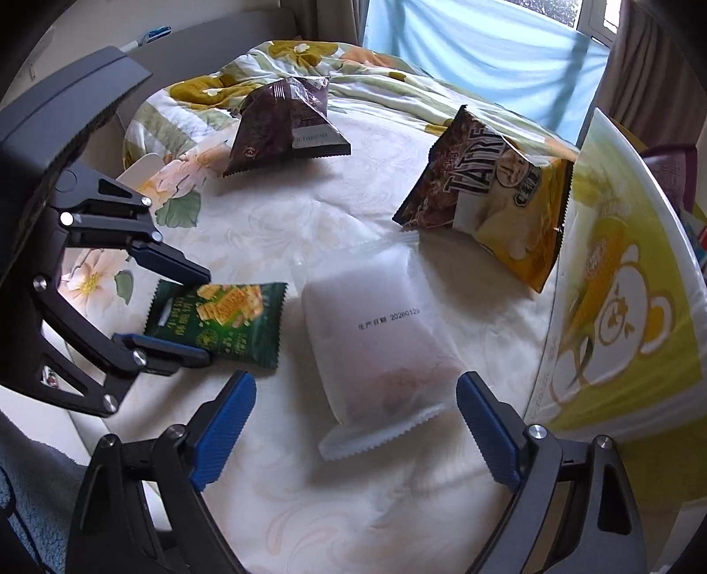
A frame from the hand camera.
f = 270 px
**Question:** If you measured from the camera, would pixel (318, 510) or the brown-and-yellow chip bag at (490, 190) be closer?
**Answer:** Pixel (318, 510), by the look of it.

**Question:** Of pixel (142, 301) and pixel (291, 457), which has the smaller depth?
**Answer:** pixel (291, 457)

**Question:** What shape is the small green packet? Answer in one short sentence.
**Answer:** The green packet is roughly rectangular.

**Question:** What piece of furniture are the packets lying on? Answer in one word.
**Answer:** Bed

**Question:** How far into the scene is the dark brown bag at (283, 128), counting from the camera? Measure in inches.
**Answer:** Maybe 7.7 in.

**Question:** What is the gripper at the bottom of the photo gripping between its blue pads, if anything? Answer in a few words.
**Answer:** Nothing, its jaws are open

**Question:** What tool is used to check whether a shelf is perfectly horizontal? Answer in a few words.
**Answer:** A spirit level

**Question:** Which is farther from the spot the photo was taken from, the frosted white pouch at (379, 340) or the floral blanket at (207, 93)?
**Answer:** That would be the floral blanket.

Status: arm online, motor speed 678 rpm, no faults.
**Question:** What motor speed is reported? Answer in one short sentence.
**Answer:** The reported motor speed is 678 rpm.

